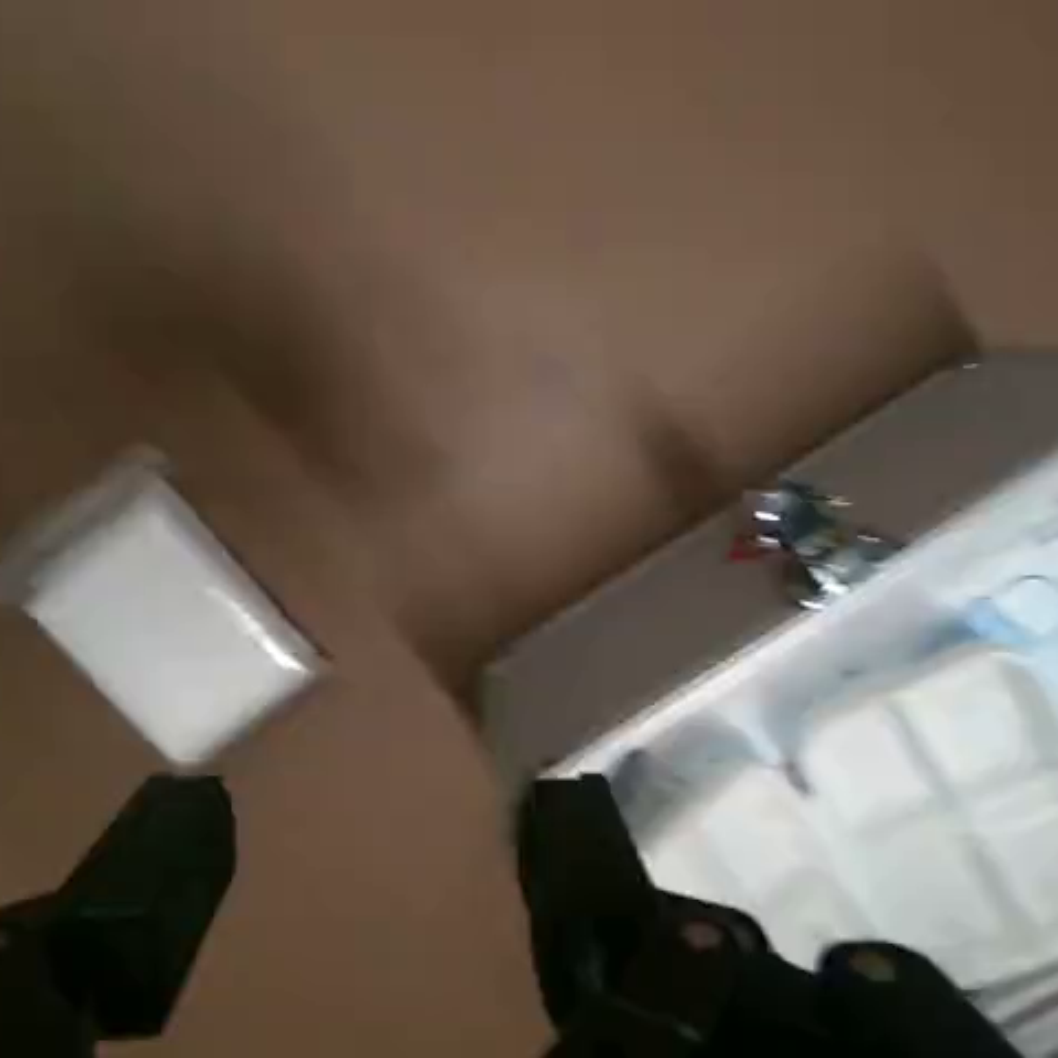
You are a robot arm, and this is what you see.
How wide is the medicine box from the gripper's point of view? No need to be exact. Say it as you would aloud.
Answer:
seventy-three millimetres
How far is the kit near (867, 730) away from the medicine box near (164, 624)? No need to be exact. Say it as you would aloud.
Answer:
two hundred fifty-five millimetres
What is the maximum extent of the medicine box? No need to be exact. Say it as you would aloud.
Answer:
one hundred twenty millimetres
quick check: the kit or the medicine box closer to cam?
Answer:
the kit
